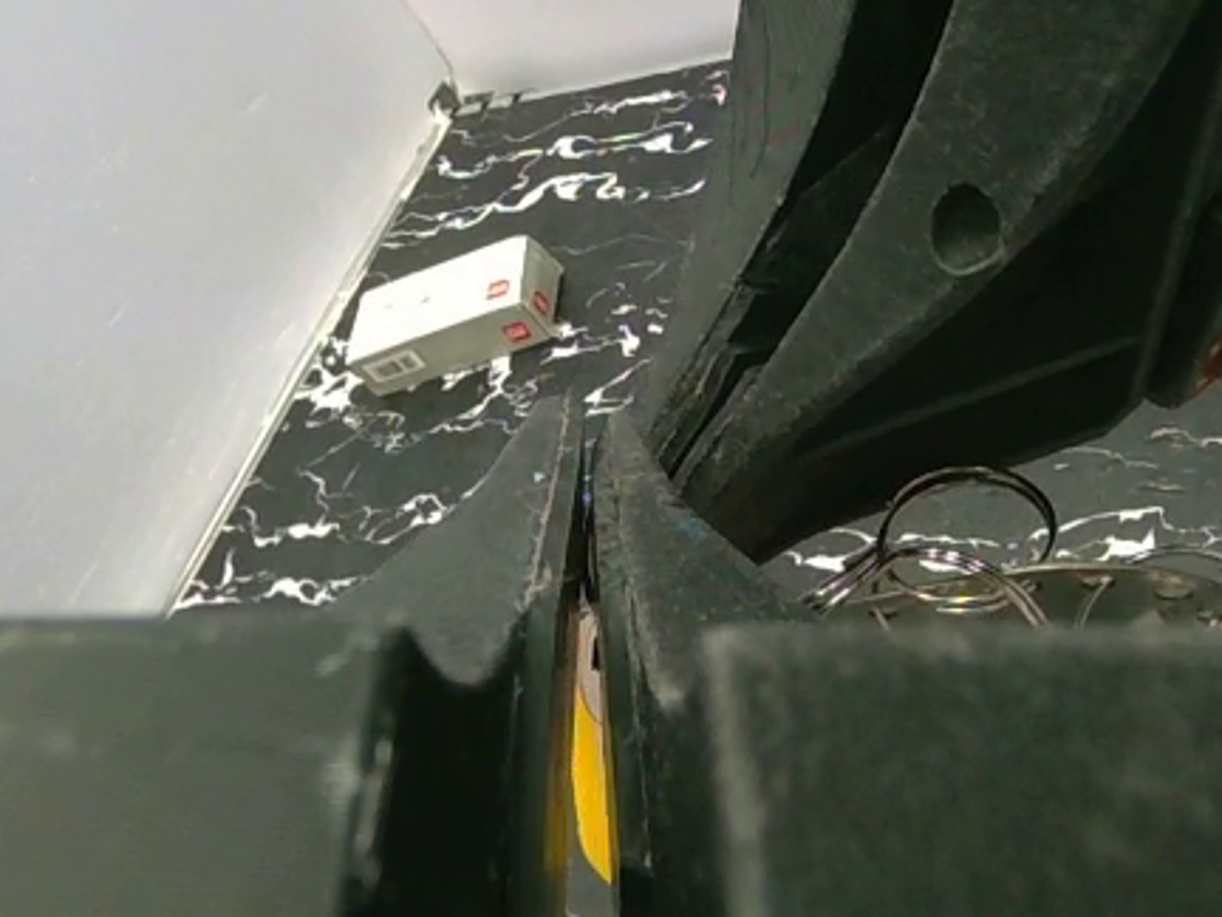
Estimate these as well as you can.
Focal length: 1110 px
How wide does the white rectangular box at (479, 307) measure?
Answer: 59 mm
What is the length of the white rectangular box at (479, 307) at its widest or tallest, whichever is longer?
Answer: 122 mm
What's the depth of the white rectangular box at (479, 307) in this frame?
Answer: 582 mm
